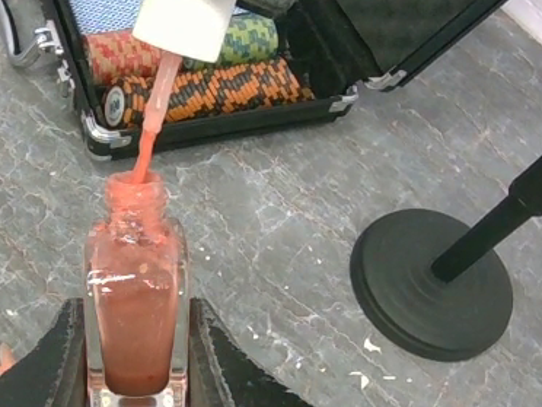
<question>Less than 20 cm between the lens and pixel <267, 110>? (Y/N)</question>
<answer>N</answer>
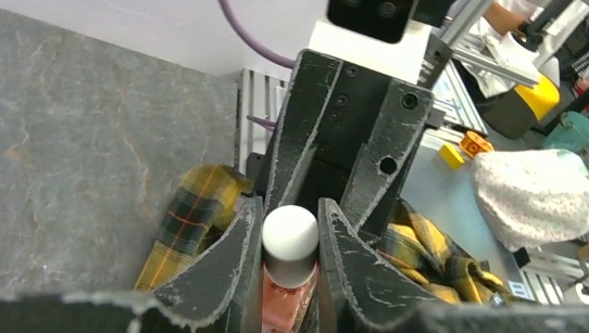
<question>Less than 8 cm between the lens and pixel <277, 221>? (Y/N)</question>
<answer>N</answer>
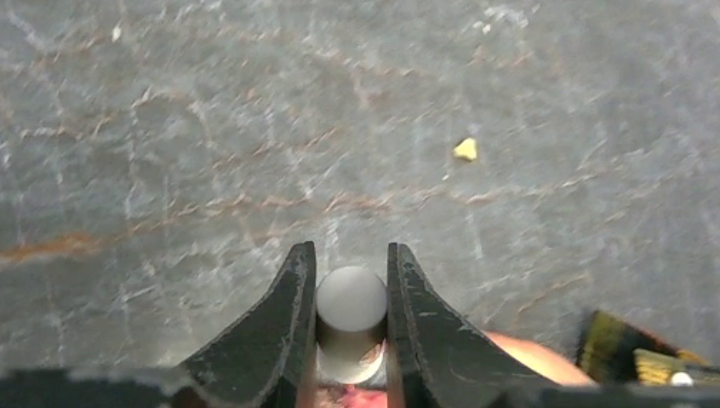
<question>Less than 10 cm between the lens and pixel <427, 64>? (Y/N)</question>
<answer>N</answer>
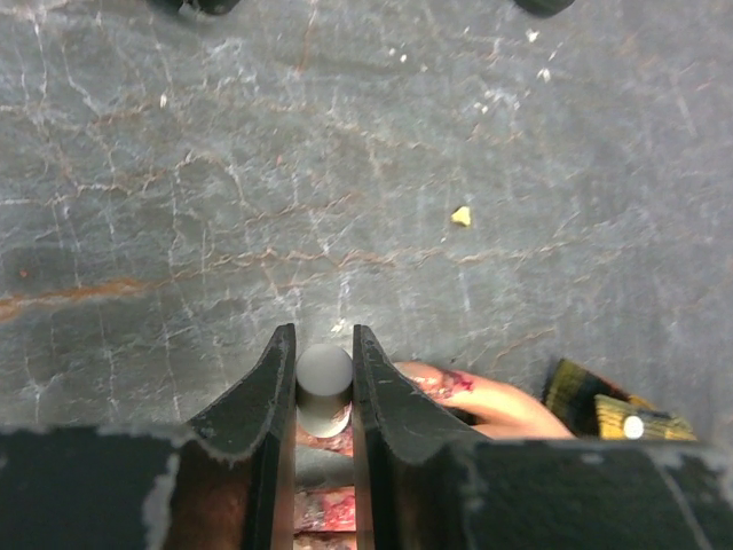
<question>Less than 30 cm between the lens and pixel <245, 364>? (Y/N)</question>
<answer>Y</answer>
